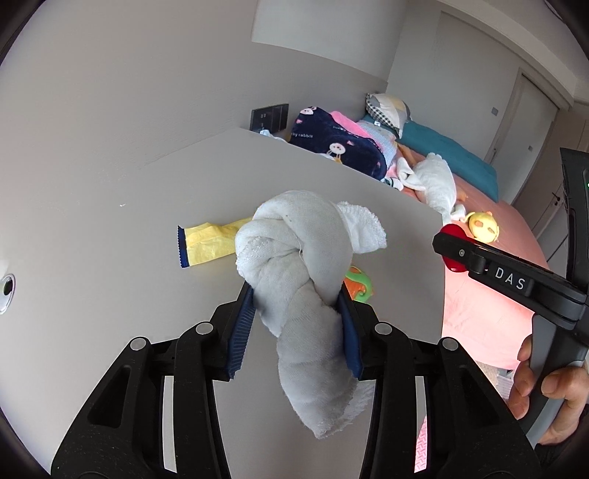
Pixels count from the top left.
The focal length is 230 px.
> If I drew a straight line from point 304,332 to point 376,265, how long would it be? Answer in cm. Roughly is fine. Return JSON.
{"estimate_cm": 19}
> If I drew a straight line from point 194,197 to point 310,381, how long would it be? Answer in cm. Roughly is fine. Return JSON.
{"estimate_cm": 27}
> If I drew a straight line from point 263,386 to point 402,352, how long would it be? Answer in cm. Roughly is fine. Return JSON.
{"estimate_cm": 12}
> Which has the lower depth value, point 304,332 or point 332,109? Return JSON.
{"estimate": "point 304,332"}
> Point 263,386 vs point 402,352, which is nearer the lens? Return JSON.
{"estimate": "point 402,352"}
